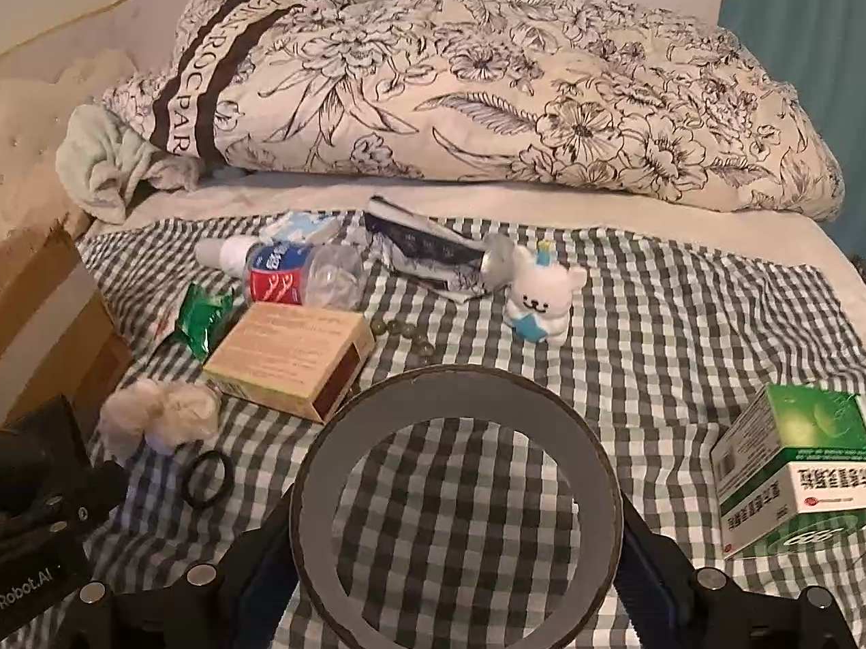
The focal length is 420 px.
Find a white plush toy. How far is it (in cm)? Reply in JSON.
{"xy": [543, 285], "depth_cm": 27.6}
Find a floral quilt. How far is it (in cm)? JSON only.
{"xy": [475, 79], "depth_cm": 38.7}
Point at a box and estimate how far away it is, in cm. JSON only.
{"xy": [289, 359], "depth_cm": 25.4}
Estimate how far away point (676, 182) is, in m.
0.43
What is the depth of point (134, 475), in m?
0.23
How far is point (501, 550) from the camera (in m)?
0.21
